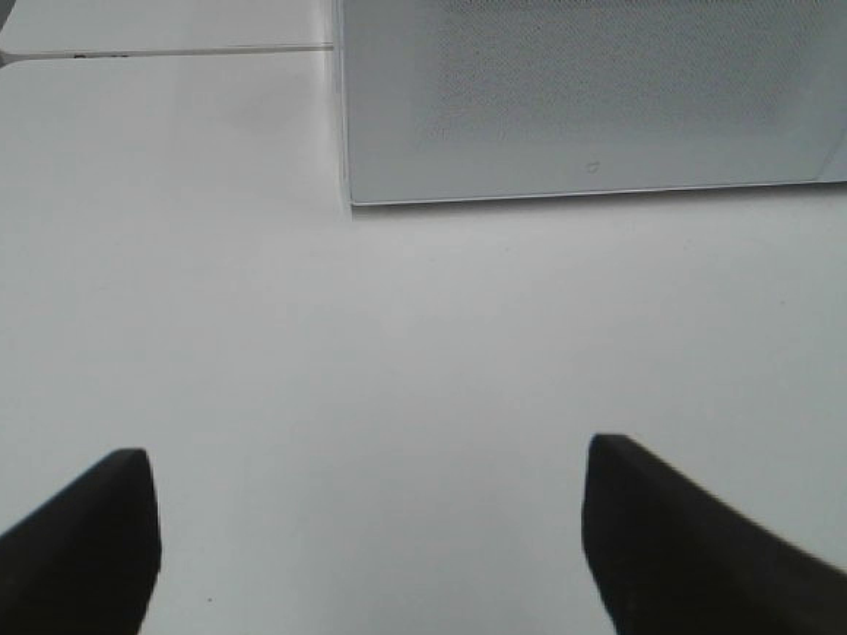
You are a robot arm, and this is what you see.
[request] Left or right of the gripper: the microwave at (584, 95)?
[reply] right
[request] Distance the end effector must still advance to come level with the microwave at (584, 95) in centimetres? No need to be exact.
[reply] 39
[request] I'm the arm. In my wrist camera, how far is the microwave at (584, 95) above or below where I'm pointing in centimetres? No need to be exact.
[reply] 4 up
